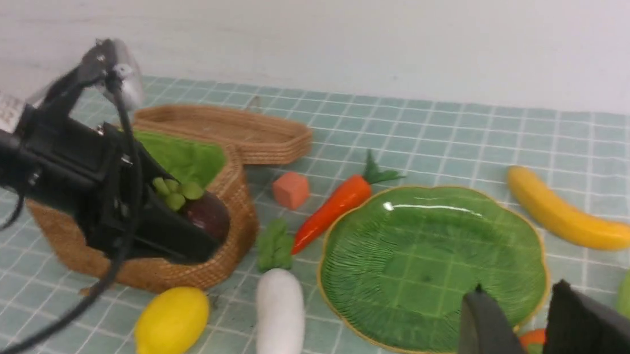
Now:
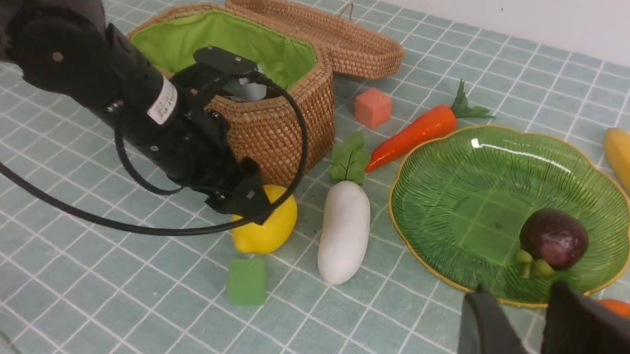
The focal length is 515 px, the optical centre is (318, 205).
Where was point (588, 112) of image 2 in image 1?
[488, 155]
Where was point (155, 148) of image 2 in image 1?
moved
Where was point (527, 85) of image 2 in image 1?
[430, 141]
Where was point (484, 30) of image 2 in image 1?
[382, 98]
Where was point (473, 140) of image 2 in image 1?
[386, 204]
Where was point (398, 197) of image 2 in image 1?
[327, 272]
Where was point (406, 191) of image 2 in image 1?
[334, 265]
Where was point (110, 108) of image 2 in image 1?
moved
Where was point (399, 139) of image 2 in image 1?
[319, 216]
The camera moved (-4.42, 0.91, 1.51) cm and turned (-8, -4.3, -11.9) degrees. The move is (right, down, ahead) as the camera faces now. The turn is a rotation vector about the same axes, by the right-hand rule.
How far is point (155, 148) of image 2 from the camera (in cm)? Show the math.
In image 1: it moved, so can't triangulate
Depth by eye ~ 39.7 cm
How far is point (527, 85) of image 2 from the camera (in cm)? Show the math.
In image 1: (430, 141)
Lens distortion: small
With the camera's turn undone = (430, 141) rotated by (8, 4.3, 11.9) degrees = (493, 95)
Parallax in x = 493 - 527 = -34 px
Pixels from centre = 493 - 318 = 175 px
Depth = (focal length * move right - pixels from centre * move ahead) / parallax = (515 * (-4.42) - 175 * 1.51) / (-34) = (-2276.3 - 264.25) / (-34) = -2540.55 / (-34) = 74.7 cm
